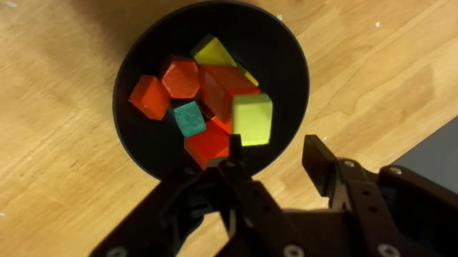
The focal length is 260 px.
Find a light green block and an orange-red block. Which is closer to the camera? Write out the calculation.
Light green block: pixel (252, 121), depth: about 19.7 cm
Orange-red block: pixel (152, 97), depth: about 22.8 cm
Depths: 19.7 < 22.8
Closer to the camera: light green block
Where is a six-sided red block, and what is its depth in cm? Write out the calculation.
Position in the image: (180, 80)
Edge pixels: (180, 56), (180, 98)
Size in the image = 98 - 56 = 42 px
Actual size: about 3.9 cm
Depth = focal length * actual size / size in the image = 260 * 3.9 / 42 = 24.1 cm
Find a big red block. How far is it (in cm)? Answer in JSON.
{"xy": [217, 96], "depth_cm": 21.7}
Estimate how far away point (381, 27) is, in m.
0.314
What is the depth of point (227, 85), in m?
0.208
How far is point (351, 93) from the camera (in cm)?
34.6
